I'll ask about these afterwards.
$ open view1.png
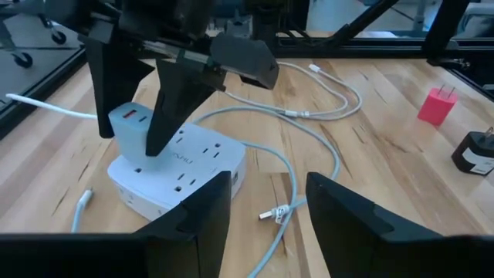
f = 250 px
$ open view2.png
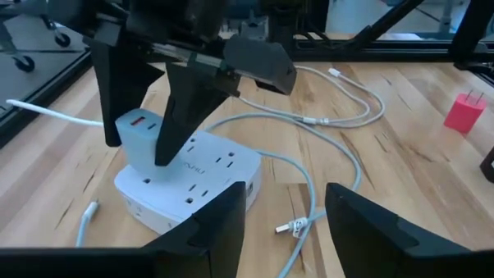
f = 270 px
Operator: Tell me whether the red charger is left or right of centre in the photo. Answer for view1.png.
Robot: Right
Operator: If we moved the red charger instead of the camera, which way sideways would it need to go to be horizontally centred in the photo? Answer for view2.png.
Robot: Left
